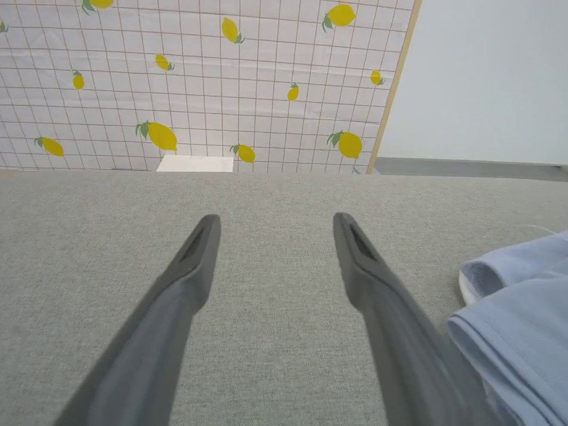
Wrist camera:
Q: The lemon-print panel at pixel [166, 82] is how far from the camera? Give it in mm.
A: Around 748 millimetres.
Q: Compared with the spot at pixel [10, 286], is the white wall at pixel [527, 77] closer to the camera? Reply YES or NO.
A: NO.
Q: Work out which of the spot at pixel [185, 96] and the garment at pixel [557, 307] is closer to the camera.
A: The garment at pixel [557, 307].
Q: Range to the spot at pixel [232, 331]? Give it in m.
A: Around 0.211 metres.
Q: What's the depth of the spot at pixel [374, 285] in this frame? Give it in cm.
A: Around 7.7 centimetres.
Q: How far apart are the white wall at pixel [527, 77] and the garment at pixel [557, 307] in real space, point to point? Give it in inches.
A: Around 48.1 inches.
